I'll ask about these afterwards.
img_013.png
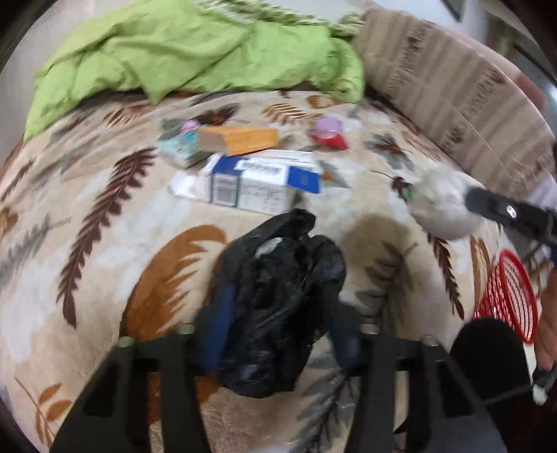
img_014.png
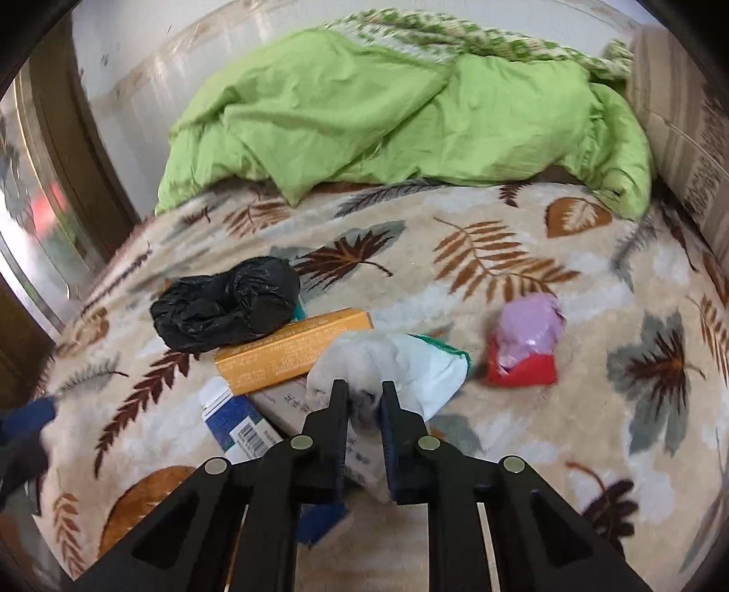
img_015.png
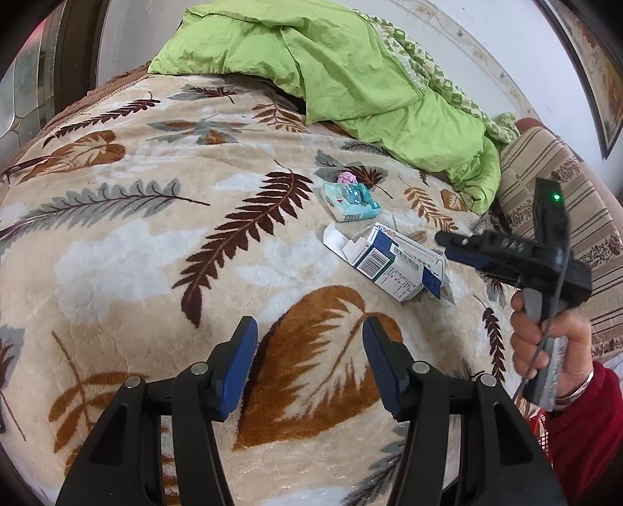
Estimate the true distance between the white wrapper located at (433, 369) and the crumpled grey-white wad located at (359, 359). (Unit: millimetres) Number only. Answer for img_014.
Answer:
42
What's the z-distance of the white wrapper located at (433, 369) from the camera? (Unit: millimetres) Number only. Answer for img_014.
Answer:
143
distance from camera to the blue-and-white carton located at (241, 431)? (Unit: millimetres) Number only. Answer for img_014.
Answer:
146
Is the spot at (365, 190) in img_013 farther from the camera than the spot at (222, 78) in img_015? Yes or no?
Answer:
no
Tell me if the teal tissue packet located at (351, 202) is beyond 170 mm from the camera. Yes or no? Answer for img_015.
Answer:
yes
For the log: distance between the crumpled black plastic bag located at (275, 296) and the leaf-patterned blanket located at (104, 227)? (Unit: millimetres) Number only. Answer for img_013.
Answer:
174
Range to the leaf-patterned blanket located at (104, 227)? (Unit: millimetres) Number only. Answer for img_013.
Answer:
154
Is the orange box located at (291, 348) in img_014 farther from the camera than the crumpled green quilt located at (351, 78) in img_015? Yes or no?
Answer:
no
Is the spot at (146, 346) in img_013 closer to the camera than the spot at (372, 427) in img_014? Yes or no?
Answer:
yes
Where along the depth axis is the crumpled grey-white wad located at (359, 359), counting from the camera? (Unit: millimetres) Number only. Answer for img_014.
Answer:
131
